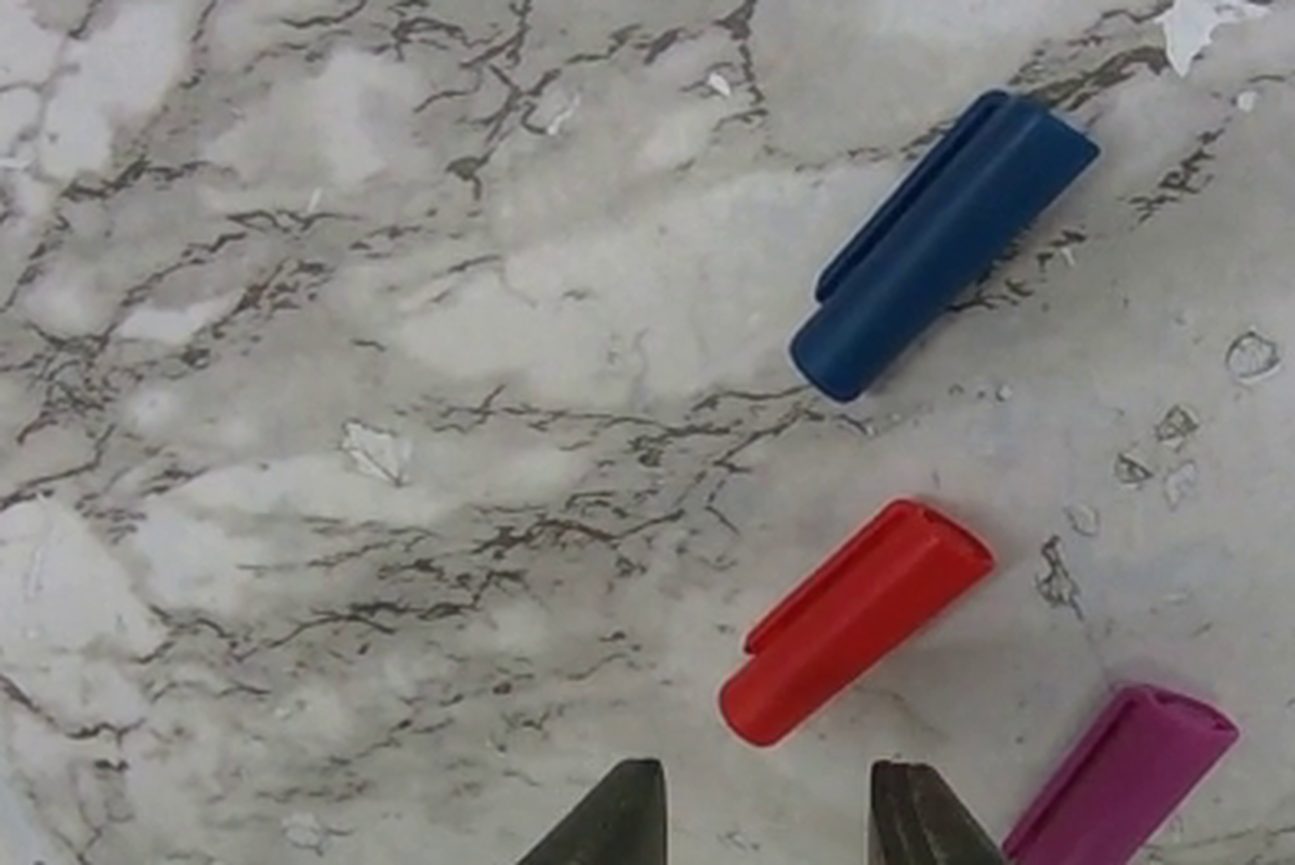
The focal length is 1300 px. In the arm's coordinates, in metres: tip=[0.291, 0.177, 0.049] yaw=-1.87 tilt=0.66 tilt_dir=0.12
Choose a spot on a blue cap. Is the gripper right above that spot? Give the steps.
Blue cap: pixel (1007, 159)
Spot straight below the gripper: (831, 713)
Offset right in the picture ≈ 0.023 m
Offset up in the picture ≈ 0.069 m
Picture right, in the arm's axes = (cos(yaw), sin(yaw)) = (cos(-1.87), sin(-1.87)) = (-0.295, -0.956)
Picture up, in the arm's axes = (-sin(yaw), cos(yaw)) = (0.956, -0.295)
Move = offset right × picture right + offset up × picture up = 0.023 × (-0.295, -0.956) + 0.069 × (0.956, -0.295) = (0.059, -0.042) m
New position = tip + move = (0.291, 0.177) + (0.059, -0.042) = (0.350, 0.135) m
Distance to move = √(0.059² + (-0.042)²) = 0.072 m
Lined up (within 0.02 m)? 0.072 ≥ 0.02, so no
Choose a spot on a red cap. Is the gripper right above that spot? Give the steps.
Red cap: pixel (912, 557)
Spot straight below the gripper: (831, 713)
Offset right in the picture ≈ 0.011 m
Offset up in the picture ≈ 0.022 m
Picture right, in the arm's axes = (cos(yaw), sin(yaw)) = (cos(-1.87), sin(-1.87)) = (-0.295, -0.956)
Picture up, in the arm's axes = (-sin(yaw), cos(yaw)) = (0.956, -0.295)
Move = offset right × picture right + offset up × picture up = 0.011 × (-0.295, -0.956) + 0.022 × (0.956, -0.295) = (0.018, -0.017) m
New position = tip + move = (0.291, 0.177) + (0.018, -0.017) = (0.309, 0.160) m
Distance to move = √(0.018² + (-0.017)²) = 0.025 m
Lined up (within 0.02 m)? 0.025 ≥ 0.02, so no
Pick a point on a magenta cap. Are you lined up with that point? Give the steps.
Magenta cap: pixel (1155, 738)
Spot straight below the gripper: (831, 713)
Offset right in the picture ≈ 0.042 m
Offset up in the picture ≈ 0.000 m
Picture right, in the arm's axes = (cos(yaw), sin(yaw)) = (cos(-1.87), sin(-1.87)) = (-0.295, -0.956)
Picture up, in the arm's axes = (-sin(yaw), cos(yaw)) = (0.956, -0.295)
Move = offset right × picture right + offset up × picture up = 0.042 × (-0.295, -0.956) + 0.000 × (0.956, -0.295) = (-0.012, -0.040) m
New position = tip + move = (0.291, 0.177) + (-0.012, -0.040) = (0.279, 0.137) m
Distance to move = √((-0.012)² + (-0.040)²) = 0.042 m
Lined up (within 0.02 m)? 0.042 ≥ 0.02, so no
